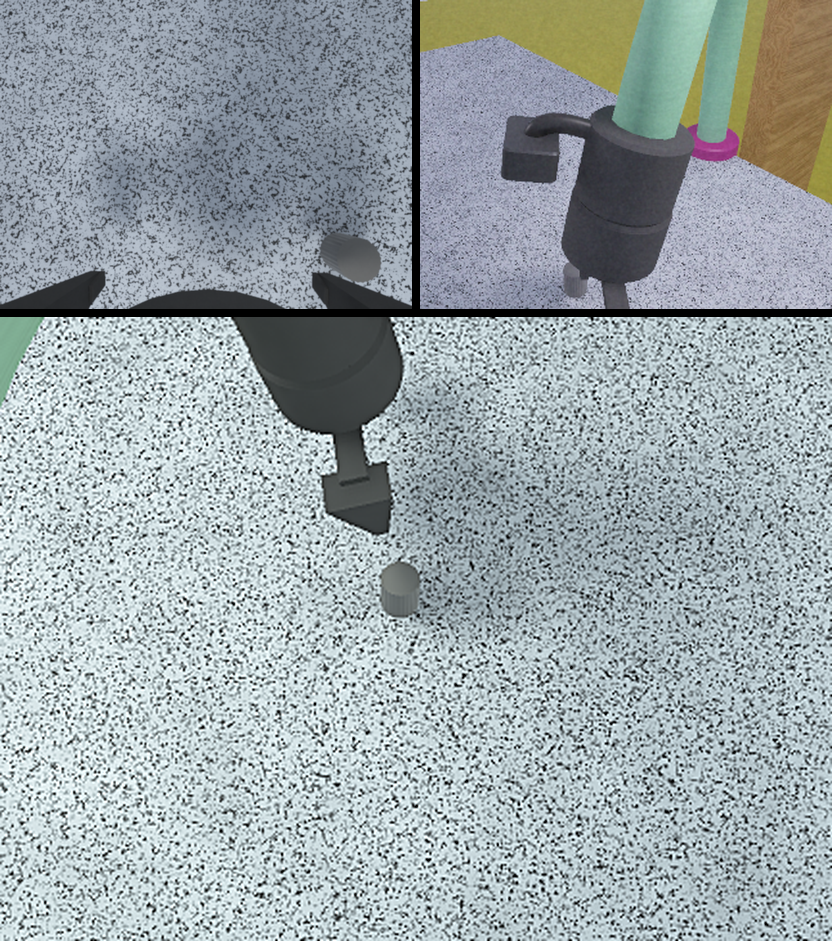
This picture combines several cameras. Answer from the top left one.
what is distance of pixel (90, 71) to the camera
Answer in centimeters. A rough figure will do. 23 cm
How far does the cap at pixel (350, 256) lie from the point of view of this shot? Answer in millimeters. 166 mm
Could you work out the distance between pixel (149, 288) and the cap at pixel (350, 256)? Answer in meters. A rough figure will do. 0.13 m
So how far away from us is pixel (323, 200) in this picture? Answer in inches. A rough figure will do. 8 in
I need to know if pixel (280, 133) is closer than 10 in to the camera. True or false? True
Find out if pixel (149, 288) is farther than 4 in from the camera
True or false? True
